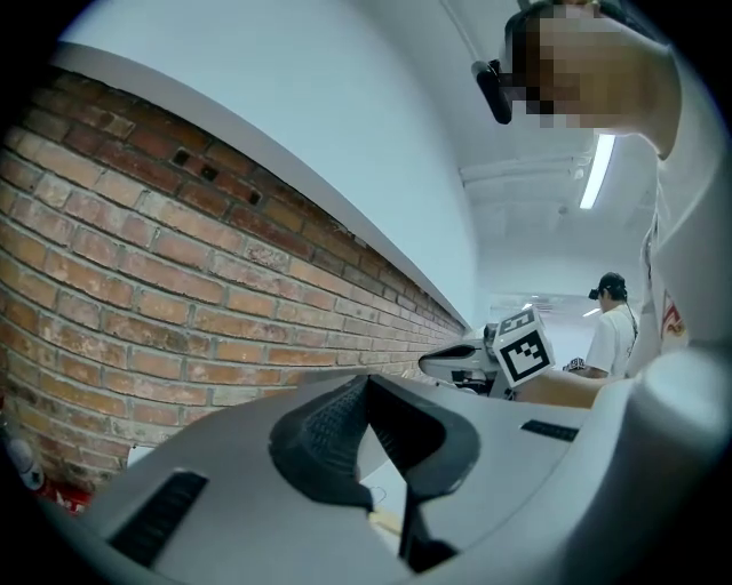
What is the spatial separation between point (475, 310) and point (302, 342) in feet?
9.304

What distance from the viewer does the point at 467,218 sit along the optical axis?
1.680 metres

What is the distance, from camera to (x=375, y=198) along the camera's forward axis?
454 mm

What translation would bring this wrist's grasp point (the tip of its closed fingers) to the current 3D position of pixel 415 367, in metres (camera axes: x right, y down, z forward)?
(0.332, 0.459, 0.985)

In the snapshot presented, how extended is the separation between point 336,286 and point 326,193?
0.922 ft

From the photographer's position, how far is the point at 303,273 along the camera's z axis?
460 mm

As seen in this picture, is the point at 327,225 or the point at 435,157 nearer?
the point at 327,225

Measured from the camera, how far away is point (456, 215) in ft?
4.127

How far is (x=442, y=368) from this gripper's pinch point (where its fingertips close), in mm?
171

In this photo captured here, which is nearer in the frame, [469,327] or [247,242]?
[247,242]

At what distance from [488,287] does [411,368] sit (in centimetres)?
239.8

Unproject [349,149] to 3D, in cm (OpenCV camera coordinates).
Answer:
(-4.1, -36.4, 36.5)

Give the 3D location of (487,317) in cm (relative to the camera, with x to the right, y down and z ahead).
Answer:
(198.5, 40.9, 246.1)

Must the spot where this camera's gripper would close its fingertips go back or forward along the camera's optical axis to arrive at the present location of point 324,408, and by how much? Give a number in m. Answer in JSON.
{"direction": "back", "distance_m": 0.040}

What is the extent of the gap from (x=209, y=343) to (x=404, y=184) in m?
0.754

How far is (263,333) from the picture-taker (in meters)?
0.380

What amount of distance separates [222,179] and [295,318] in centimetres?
38.3

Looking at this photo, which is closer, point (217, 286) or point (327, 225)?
point (217, 286)

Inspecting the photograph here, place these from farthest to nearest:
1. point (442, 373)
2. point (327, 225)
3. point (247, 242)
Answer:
point (327, 225) > point (247, 242) > point (442, 373)

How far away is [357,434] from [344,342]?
0.517 metres

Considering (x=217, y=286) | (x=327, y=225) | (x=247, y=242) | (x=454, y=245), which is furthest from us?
(x=454, y=245)

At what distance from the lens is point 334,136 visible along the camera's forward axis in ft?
1.070

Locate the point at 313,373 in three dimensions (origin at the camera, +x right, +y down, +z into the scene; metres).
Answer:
(-0.160, 0.251, 0.495)

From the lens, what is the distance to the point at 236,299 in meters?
0.331

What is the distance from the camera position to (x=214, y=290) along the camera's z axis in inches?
11.61

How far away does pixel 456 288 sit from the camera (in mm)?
1271

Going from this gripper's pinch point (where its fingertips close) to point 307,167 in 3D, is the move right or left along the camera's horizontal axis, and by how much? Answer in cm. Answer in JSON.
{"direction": "left", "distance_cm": 12.6}
